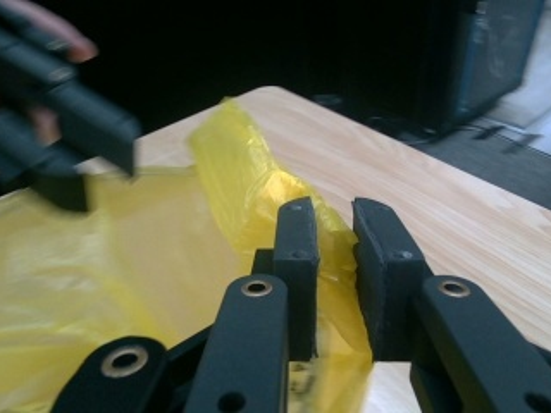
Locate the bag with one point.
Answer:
[240,172]

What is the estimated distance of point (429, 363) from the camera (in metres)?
0.066

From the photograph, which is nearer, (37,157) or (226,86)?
(37,157)

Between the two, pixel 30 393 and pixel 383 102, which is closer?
pixel 30 393

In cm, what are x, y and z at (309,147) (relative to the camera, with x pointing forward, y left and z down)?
(46.1, -4.2, -7.3)

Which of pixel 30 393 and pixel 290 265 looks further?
pixel 30 393

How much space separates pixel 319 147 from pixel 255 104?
166 millimetres

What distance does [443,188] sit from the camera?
0.368 m

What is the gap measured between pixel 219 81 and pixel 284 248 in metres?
1.261

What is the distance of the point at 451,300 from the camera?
0.204ft

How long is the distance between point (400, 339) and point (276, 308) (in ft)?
0.104

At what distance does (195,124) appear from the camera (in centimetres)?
54.7

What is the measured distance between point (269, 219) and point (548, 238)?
29.9cm

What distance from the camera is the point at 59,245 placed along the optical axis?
38.8cm

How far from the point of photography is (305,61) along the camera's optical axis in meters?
1.444

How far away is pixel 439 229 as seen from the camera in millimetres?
328

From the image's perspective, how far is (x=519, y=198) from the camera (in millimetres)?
341

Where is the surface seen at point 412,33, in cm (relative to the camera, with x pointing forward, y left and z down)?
(121.3, -45.7, -57.8)
